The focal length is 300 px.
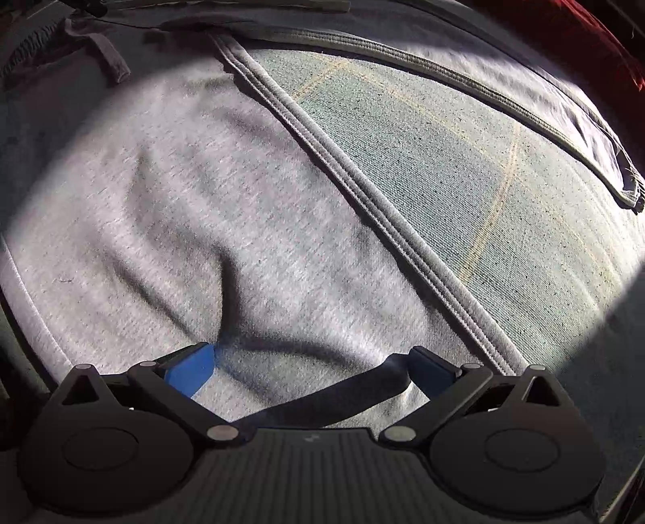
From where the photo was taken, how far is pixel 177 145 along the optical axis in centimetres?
16.2

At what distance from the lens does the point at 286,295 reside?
0.479ft

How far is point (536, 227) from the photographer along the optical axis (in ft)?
0.59

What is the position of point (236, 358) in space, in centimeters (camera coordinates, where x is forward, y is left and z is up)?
(13.9, 3.7, -4.0)

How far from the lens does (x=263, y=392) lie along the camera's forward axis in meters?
0.14

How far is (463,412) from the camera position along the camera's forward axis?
6.3cm

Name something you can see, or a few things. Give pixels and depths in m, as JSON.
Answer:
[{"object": "wrinkled trouser leg", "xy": [182, 242], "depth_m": 0.146}]

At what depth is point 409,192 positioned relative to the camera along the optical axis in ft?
0.56

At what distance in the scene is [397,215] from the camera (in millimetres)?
163

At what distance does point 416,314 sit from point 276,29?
0.804 feet

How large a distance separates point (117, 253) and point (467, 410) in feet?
0.56

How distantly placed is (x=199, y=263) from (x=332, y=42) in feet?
0.69

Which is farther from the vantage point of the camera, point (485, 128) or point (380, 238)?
point (485, 128)

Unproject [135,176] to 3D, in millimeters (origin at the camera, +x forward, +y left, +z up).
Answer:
(153, 108, 61)

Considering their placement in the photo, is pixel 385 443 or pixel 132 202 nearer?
pixel 385 443

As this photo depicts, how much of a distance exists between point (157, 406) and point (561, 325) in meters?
0.24

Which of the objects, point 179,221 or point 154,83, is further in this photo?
point 154,83

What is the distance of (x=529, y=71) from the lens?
0.834ft
